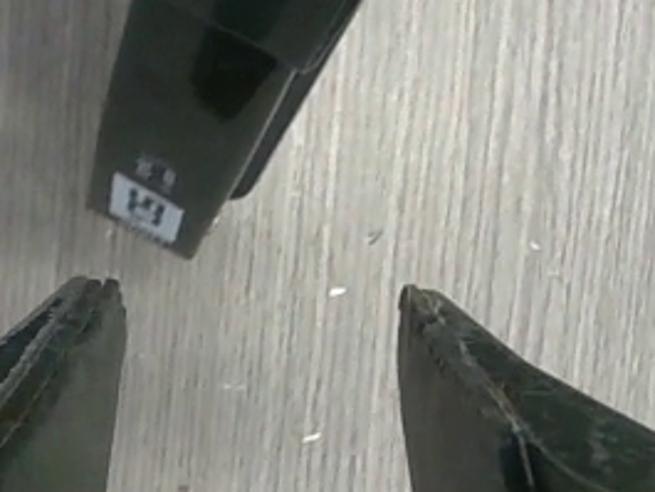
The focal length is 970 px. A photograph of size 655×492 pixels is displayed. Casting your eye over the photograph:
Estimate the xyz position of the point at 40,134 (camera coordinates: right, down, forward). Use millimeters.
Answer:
(-61, -24, 203)

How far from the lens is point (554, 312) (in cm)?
24.2

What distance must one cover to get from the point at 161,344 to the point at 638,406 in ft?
0.401

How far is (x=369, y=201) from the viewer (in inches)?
8.84

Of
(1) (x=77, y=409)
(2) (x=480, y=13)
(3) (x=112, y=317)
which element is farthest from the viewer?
(2) (x=480, y=13)

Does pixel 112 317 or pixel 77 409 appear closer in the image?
pixel 77 409

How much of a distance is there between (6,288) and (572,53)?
0.141 m

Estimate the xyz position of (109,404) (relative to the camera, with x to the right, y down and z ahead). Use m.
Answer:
(-0.030, 0.022, 0.134)

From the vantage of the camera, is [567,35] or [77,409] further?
[567,35]

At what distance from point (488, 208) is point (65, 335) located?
0.457 ft

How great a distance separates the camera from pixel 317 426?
0.757 ft

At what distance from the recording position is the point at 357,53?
21.8 cm

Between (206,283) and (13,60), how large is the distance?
0.064m

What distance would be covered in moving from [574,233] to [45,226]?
0.410ft

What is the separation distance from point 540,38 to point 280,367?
0.322 feet

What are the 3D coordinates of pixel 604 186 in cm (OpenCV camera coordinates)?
(6.7, -1.5, 24.0)

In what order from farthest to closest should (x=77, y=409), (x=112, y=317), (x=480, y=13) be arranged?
(x=480, y=13) → (x=112, y=317) → (x=77, y=409)

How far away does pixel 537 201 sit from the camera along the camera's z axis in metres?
0.236

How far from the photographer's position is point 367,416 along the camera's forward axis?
0.233 m

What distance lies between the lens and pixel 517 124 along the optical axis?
0.231m

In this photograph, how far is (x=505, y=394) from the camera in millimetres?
98

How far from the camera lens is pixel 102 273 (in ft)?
0.694
